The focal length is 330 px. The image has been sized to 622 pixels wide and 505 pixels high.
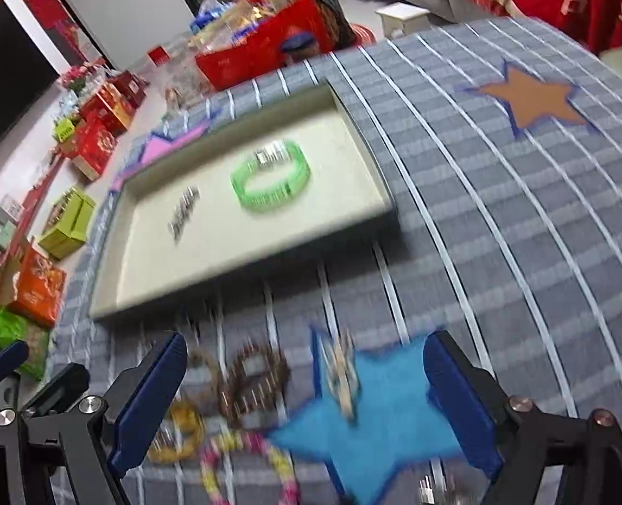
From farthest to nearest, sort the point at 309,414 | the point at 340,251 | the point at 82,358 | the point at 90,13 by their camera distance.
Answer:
1. the point at 90,13
2. the point at 82,358
3. the point at 340,251
4. the point at 309,414

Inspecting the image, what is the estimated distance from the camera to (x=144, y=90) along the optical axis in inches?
105.04

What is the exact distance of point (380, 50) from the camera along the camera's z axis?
413 mm

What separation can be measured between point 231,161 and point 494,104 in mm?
295

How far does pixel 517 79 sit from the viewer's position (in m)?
0.291

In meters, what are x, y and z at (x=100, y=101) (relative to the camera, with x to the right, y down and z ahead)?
(-1.610, -1.153, 1.994)

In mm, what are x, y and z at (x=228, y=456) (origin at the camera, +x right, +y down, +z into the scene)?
(-54, 137, 189)

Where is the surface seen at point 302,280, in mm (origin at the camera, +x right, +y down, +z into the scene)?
(-6, 20, 247)

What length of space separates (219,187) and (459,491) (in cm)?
33.9

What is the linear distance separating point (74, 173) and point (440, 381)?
8.196ft

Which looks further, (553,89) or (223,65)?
(223,65)

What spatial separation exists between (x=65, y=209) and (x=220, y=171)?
1.702 metres

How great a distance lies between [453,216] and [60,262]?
2.031 m

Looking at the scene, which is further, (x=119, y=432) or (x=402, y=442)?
(x=402, y=442)

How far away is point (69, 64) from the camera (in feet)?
7.473

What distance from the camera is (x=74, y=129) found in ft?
6.422

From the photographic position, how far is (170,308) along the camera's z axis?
264mm

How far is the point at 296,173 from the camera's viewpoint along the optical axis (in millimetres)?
299

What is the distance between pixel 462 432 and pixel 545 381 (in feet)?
0.403

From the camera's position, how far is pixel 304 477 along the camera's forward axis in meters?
0.168

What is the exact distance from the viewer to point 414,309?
8.09 inches

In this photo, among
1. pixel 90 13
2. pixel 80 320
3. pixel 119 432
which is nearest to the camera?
pixel 119 432

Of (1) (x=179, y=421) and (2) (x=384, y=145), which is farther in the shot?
(2) (x=384, y=145)
